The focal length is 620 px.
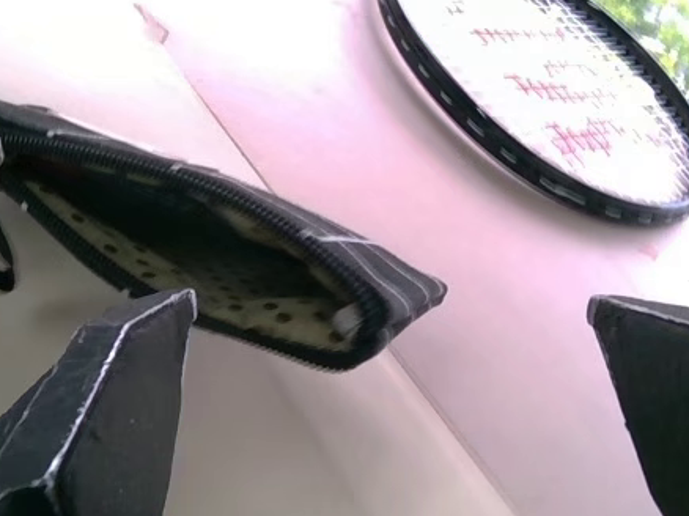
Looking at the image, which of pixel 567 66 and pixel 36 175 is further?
pixel 567 66

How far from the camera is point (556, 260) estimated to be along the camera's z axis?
341 millimetres

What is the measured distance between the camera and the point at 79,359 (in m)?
0.071

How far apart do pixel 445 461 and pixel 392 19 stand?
28.1 centimetres

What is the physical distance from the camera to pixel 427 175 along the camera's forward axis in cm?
34.8

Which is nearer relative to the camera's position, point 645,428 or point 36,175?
point 645,428

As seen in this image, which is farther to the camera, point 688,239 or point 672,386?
point 688,239

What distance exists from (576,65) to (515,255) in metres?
0.199

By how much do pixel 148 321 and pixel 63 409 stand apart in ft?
0.068

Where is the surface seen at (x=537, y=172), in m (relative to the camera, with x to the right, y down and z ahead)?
(0.114, -0.051, 0.364)

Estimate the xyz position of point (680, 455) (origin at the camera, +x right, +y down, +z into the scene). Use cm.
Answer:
(4.4, 2.6, 8.0)

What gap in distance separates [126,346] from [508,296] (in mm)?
263

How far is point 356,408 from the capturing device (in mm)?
251

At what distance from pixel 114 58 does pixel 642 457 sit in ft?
1.033

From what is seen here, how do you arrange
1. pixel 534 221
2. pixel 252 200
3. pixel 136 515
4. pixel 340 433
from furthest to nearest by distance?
pixel 534 221 > pixel 340 433 > pixel 252 200 > pixel 136 515

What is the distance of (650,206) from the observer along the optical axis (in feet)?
1.216

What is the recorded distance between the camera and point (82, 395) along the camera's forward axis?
0.066 m

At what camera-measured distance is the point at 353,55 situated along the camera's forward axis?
1.295 ft

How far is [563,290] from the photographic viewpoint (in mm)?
330

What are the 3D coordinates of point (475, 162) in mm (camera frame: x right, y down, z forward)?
(78, -57, 368)

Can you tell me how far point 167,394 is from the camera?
9.1 centimetres

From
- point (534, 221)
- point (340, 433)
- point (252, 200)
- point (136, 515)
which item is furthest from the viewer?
point (534, 221)
